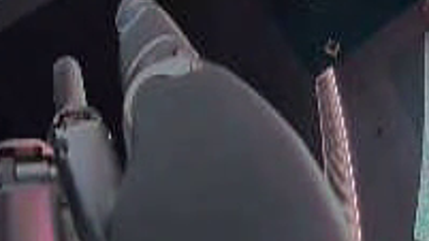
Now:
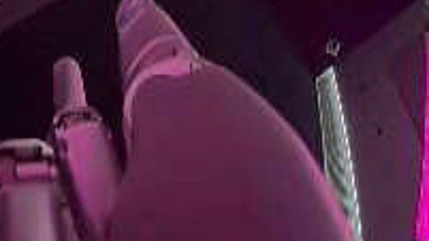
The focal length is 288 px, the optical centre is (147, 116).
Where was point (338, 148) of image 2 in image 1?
[337, 151]
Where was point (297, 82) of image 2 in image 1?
[297, 82]
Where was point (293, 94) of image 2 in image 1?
[292, 95]
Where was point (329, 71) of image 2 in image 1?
[329, 72]
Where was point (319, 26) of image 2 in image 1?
[318, 27]
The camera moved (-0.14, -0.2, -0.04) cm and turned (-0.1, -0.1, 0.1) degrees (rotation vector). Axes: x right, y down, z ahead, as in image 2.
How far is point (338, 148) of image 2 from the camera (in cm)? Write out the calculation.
Match in image 1: (337, 151)
Lens distortion: too large to triangulate
Depth ~ 226.5 cm
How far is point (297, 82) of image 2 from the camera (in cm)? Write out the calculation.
Match in image 1: (297, 82)
Lens distortion: too large to triangulate
Depth ~ 255.9 cm
